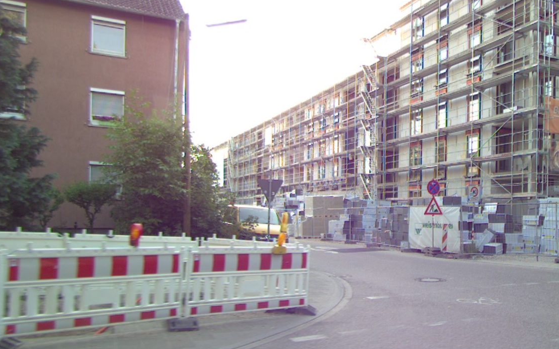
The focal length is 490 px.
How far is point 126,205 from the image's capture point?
1738cm

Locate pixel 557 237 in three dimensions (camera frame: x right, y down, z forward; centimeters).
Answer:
(1174, 250, 1942)

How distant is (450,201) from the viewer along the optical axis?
22.3 meters

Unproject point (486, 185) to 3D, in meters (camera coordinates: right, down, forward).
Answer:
(11.68, 0.57, 26.68)

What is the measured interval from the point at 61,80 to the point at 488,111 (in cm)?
2098

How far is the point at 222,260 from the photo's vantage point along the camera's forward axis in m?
7.54

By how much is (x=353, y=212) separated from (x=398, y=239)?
8.27 m

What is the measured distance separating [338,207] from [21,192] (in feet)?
85.0

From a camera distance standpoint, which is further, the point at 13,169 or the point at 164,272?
the point at 13,169

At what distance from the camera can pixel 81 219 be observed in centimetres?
2031

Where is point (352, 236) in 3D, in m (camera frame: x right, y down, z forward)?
(4.19, 3.40, 27.65)

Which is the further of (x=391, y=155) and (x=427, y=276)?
(x=391, y=155)

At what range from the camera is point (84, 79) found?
815 inches

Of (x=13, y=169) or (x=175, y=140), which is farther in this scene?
(x=175, y=140)

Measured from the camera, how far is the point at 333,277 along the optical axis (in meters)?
12.4

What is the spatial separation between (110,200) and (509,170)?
62.7 ft

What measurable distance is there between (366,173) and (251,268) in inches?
1290

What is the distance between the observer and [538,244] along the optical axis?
2008 cm

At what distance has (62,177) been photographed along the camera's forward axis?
2021 centimetres

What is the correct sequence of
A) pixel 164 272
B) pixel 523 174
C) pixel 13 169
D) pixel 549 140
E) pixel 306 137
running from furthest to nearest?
pixel 306 137, pixel 523 174, pixel 549 140, pixel 13 169, pixel 164 272

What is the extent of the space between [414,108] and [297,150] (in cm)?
2371

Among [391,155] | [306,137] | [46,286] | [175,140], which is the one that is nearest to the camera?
[46,286]

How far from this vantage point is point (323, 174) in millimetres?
44947
